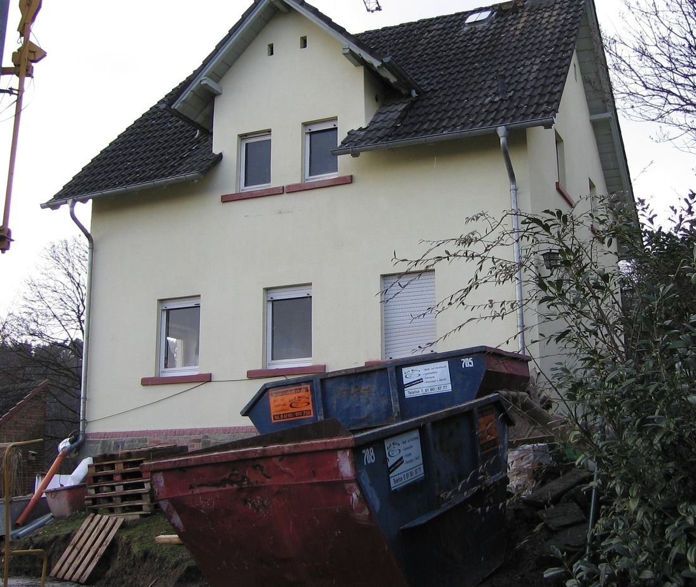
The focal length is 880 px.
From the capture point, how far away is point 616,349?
5137mm

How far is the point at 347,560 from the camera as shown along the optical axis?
21.0 feet

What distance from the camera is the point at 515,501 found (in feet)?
27.1

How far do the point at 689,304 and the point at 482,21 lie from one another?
12168 millimetres

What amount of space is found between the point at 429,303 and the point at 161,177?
199 inches

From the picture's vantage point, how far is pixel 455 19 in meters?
17.1

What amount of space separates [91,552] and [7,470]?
5130 mm

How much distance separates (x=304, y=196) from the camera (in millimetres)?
13895

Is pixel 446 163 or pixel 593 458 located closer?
pixel 593 458

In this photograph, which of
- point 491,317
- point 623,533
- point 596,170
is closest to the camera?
point 623,533

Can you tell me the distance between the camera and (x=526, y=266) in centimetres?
560

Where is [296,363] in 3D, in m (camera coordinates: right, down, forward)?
(-0.79, 1.07, 13.50)

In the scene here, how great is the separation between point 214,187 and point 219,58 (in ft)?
7.15

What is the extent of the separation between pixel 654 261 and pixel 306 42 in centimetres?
1048

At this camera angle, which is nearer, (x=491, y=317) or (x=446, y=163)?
(x=491, y=317)

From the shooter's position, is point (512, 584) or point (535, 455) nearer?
point (512, 584)

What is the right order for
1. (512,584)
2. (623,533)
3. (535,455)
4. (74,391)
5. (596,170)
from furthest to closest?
1. (74,391)
2. (596,170)
3. (535,455)
4. (512,584)
5. (623,533)

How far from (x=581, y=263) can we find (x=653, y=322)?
1.73ft

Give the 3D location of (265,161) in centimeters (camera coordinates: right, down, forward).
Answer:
(-138, -221, 1478)

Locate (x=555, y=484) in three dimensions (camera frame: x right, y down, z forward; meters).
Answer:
(1.89, 1.74, 8.09)

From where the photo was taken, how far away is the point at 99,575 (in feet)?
33.3

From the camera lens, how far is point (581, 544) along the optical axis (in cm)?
692

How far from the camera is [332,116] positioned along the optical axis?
14.2m
